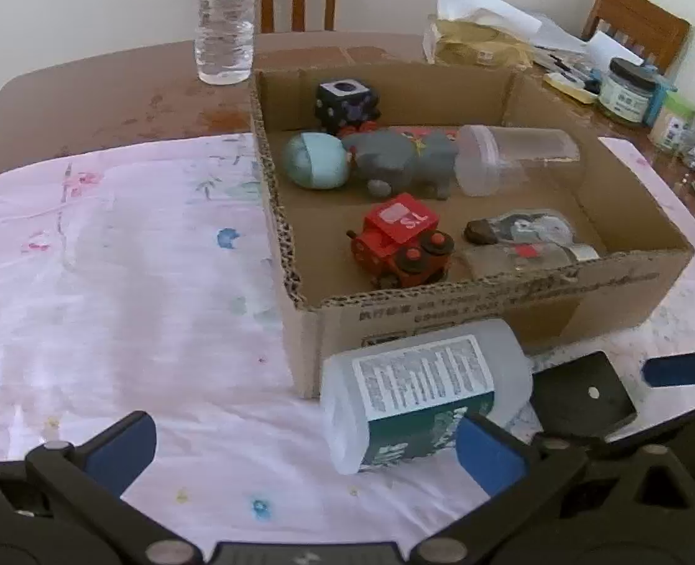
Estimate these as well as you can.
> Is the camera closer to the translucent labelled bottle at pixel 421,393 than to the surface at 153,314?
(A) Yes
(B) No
A
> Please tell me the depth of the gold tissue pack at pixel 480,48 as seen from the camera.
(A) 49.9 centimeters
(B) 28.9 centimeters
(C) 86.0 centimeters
A
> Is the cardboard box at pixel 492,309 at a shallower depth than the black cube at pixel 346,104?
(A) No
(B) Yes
B
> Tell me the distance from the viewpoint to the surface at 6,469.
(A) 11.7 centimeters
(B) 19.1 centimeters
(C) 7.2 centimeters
C
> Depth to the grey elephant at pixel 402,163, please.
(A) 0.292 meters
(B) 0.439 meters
A
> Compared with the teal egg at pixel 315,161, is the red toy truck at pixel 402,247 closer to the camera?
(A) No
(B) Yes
B
